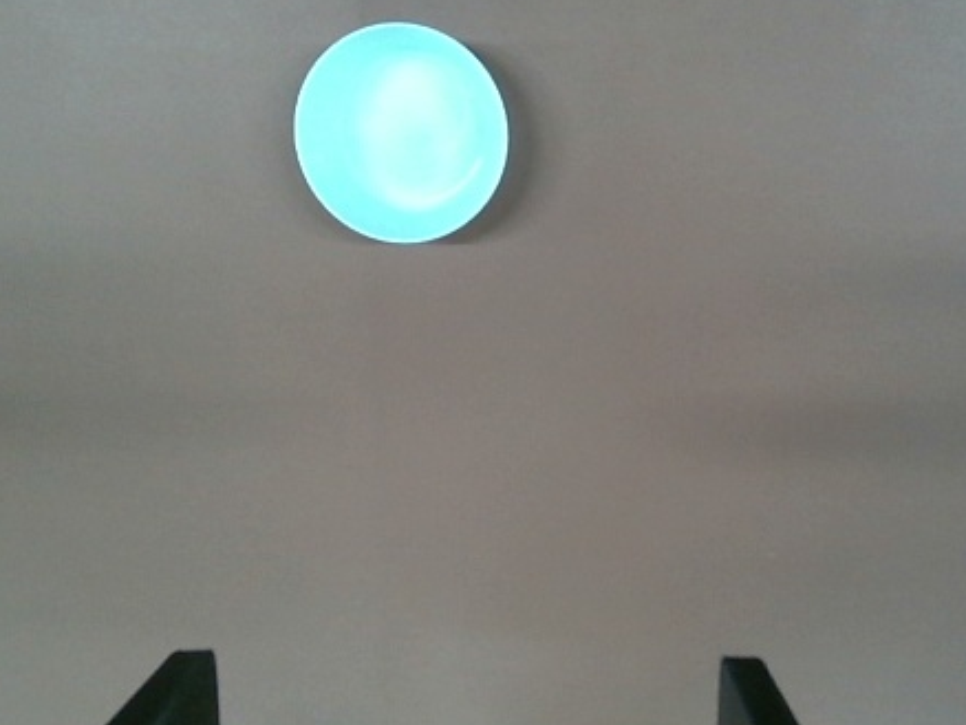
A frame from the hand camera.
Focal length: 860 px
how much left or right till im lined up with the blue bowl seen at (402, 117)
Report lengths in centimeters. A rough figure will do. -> Left by 6 centimetres
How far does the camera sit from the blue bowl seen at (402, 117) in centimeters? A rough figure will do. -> ~51 centimetres
